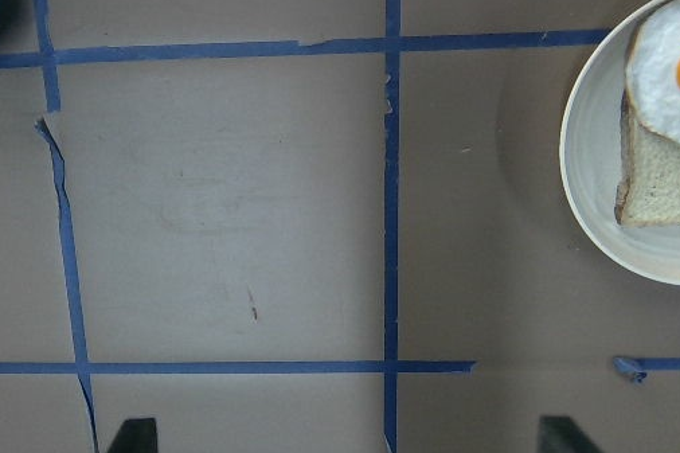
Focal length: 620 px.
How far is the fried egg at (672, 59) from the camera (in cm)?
38.8
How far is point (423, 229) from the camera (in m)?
0.456
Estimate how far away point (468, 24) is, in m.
0.422
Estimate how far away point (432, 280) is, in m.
0.464
